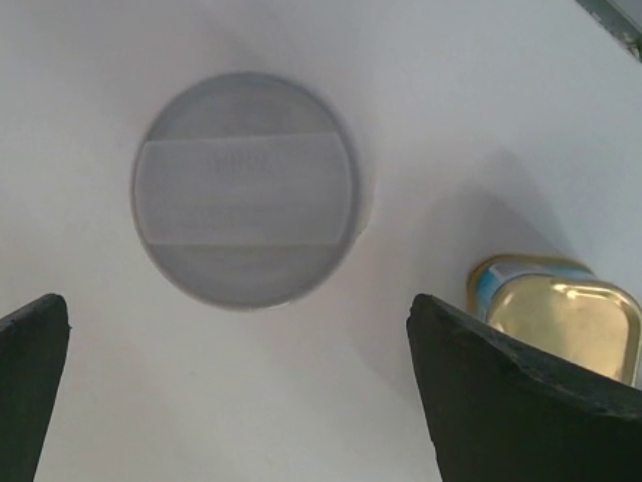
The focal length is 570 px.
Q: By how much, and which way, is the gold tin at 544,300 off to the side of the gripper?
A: right by 0.109 m
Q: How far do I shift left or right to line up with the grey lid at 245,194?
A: right by 0.002 m
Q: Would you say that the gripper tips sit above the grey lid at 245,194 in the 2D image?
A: no
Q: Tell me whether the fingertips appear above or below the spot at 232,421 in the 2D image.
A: above
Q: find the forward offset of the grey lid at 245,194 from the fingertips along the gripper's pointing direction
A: 0.025 m
